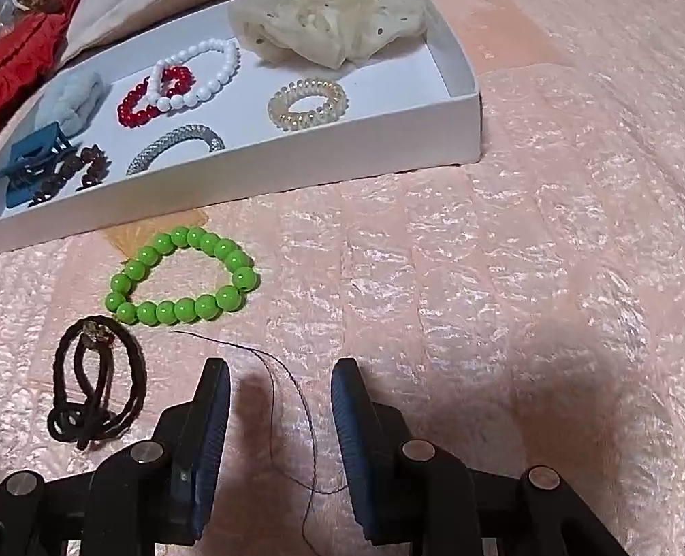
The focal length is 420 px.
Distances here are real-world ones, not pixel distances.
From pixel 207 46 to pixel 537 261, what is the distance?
11.77 inches

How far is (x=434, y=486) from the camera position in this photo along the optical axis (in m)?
0.07

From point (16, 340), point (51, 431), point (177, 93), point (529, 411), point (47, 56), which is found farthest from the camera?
point (47, 56)

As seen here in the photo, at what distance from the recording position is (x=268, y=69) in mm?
248

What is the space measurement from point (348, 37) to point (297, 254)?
13.7cm

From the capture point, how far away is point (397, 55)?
0.23 metres

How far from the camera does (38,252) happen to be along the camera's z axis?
0.20 m

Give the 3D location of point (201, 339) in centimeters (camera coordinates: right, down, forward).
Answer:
(-5.2, 2.3, 15.0)

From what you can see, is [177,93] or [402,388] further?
[177,93]

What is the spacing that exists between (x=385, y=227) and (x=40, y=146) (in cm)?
26.0

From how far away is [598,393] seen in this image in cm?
10.9

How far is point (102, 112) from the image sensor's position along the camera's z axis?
285 mm

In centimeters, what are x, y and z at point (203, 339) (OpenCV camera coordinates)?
(-5.1, 2.3, 15.0)

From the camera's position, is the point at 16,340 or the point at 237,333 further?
the point at 16,340

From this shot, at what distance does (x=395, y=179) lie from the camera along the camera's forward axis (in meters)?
0.17

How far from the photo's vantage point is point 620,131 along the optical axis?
162 mm
